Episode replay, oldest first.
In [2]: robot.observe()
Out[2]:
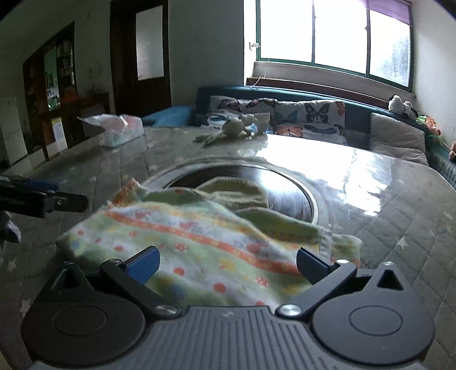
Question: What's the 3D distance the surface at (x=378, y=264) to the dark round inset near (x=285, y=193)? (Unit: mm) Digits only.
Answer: 174

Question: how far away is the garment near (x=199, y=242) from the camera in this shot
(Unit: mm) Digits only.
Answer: 199

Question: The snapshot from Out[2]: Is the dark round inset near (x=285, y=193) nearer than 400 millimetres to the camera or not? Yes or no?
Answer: yes

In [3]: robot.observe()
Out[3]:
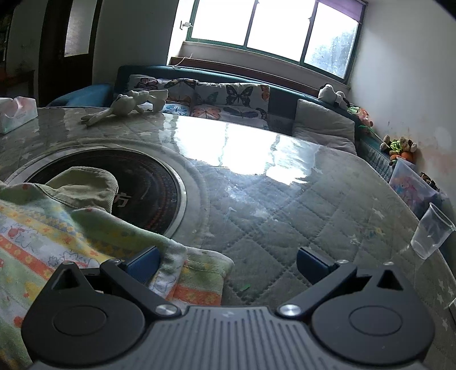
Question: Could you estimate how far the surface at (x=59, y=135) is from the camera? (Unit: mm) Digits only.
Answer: 305

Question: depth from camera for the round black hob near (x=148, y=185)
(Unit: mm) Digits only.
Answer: 249

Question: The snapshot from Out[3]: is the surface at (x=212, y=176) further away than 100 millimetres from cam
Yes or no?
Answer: yes

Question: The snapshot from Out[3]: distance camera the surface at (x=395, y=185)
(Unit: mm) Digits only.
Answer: 1145

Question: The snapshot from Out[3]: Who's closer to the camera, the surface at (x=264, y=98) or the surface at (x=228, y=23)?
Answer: surface at (x=264, y=98)

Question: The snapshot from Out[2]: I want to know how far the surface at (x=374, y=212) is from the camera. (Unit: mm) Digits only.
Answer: 269

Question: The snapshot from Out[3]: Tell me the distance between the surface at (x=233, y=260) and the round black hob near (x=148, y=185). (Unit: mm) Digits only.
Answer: 142

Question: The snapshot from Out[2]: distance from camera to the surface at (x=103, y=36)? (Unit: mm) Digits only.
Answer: 1726

